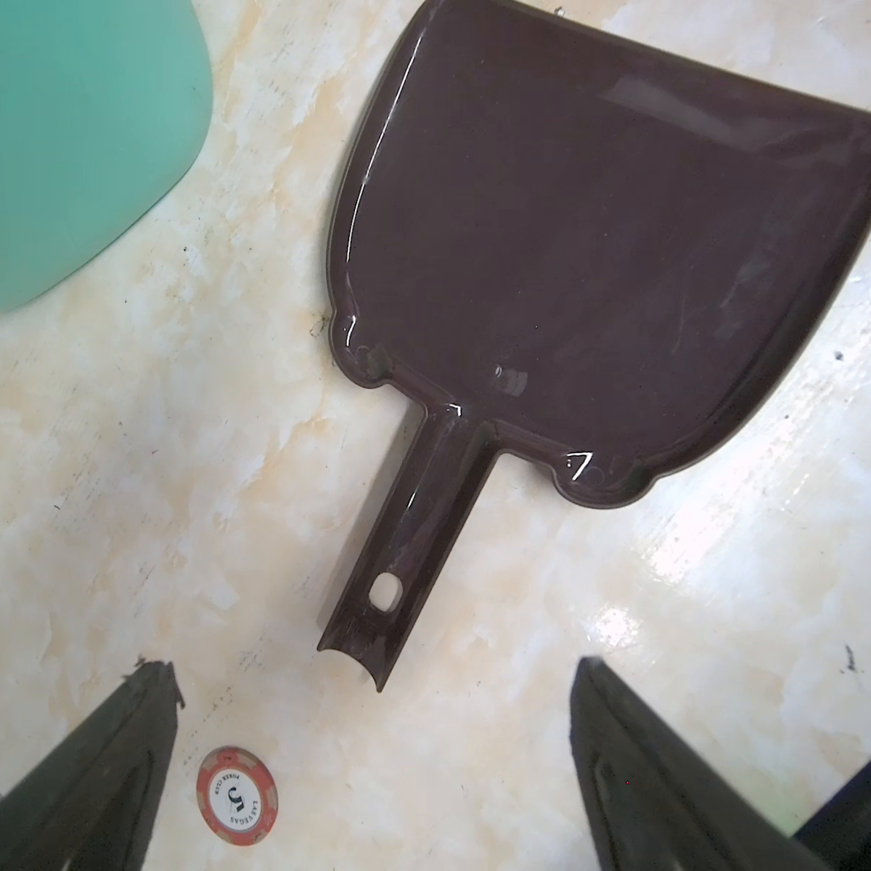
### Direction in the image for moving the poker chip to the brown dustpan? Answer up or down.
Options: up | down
up

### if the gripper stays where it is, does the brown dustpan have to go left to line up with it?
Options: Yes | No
Yes

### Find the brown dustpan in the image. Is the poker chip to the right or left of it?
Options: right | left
left

